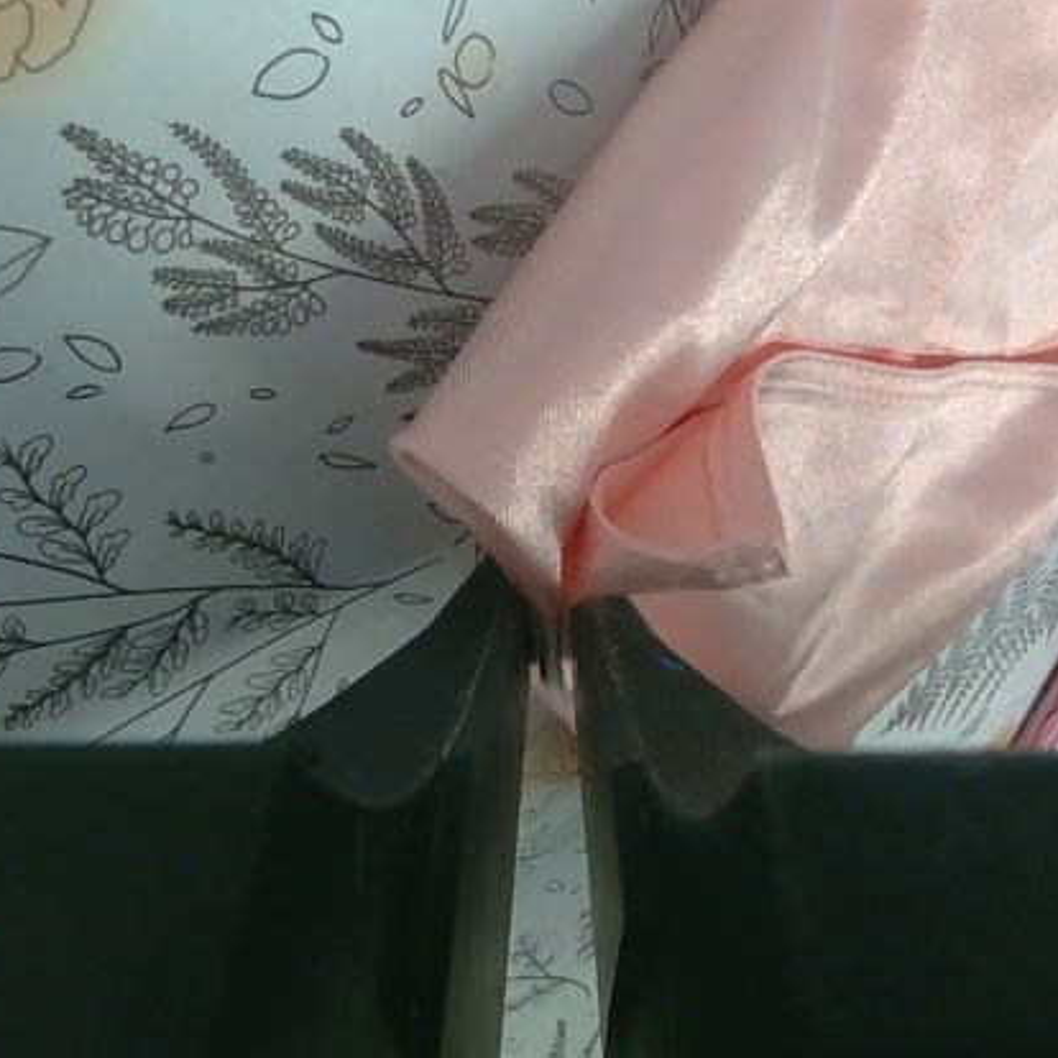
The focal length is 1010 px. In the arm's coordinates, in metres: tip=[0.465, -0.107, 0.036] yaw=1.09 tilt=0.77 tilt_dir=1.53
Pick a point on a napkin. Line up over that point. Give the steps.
Napkin: at (962, 139)
Spot straight below the gripper: (490, 531)
Offset right in the image ≈ 0.109 m
Offset up in the image ≈ 0.044 m
Image right, in the arm's axes = (cos(yaw), sin(yaw)) = (cos(1.09), sin(1.09)) = (0.462, 0.887)
Image up, in the arm's axes = (-sin(yaw), cos(yaw)) = (-0.887, 0.462)
Move = offset right × image right + offset up × image up = 0.109 × (0.462, 0.887) + 0.044 × (-0.887, 0.462) = (0.011, 0.117) m
Goal = tip + move = (0.465, -0.107) + (0.011, 0.117) = (0.476, 0.010) m
Distance to move = √(0.011² + 0.117²) = 0.118 m
Lined up before moving (within 0.02 m)? 0.118 ≥ 0.02, so no
